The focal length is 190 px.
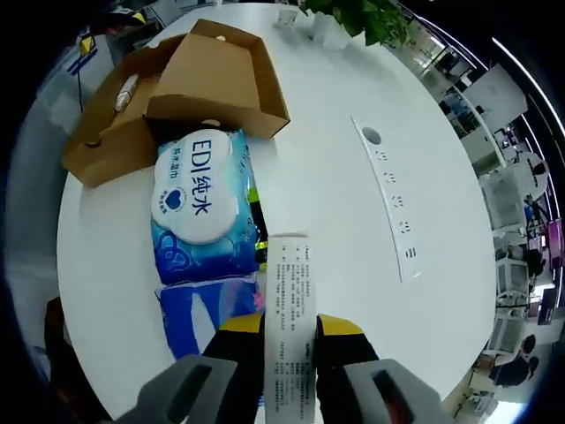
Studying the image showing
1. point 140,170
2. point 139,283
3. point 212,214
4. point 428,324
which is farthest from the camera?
point 428,324

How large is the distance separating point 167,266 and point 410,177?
0.382m

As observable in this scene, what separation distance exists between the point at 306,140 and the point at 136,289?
0.297 meters

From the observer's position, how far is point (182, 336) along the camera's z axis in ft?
0.363

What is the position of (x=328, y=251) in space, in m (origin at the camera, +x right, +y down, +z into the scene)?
(0.045, 0.028, 0.216)

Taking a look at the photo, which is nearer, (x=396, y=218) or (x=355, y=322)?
(x=355, y=322)

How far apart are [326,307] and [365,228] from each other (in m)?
0.115

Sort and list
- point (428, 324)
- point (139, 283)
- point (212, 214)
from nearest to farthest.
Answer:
point (212, 214)
point (139, 283)
point (428, 324)

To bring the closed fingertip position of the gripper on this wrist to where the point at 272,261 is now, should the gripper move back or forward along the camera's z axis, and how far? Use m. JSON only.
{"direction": "back", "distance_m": 0.032}

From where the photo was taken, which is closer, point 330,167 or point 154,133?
point 154,133

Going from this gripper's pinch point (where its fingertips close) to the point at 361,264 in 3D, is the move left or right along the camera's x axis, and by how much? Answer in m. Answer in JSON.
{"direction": "right", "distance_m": 0.079}

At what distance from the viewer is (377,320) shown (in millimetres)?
210

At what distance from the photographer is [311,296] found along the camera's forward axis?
0.090 meters

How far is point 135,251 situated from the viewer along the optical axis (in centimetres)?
16.2

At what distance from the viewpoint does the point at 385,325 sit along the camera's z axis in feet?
0.692

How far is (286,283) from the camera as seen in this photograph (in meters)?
0.091

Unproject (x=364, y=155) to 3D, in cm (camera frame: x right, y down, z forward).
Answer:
(11.9, -11.7, 26.8)

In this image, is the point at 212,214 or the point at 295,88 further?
the point at 295,88

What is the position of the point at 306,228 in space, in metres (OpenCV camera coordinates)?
(0.019, 0.001, 0.216)

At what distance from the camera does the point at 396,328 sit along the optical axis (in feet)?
0.703

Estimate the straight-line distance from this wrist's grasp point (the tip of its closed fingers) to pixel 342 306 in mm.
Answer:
100

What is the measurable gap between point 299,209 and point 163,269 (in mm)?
158

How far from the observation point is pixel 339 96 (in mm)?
297

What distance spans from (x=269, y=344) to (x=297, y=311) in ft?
0.072

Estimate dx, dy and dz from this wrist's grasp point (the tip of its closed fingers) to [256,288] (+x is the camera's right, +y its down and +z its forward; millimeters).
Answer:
(-40, -5, 21)

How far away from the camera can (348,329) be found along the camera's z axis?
8.1cm

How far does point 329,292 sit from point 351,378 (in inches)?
6.37
